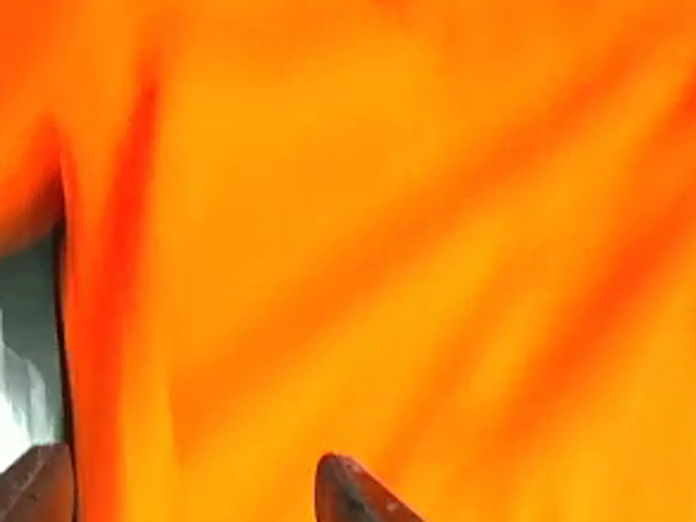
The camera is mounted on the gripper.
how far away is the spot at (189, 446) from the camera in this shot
Approximately 10.7 in.

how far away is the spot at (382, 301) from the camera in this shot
Approximately 12.7 in.

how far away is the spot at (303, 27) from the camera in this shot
Approximately 12.6 in.

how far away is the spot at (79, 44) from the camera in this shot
Approximately 10.8 in.

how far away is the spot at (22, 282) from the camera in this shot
Approximately 10.4 in.

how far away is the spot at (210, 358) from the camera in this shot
Approximately 11.0 in.

